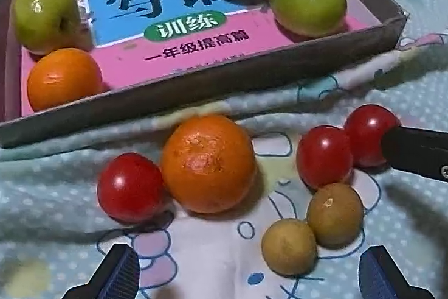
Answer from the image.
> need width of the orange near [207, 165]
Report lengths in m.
Best guess: 0.037 m.
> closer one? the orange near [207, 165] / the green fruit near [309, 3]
I'd say the orange.
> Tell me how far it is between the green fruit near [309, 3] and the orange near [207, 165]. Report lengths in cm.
It's about 10.8 cm.
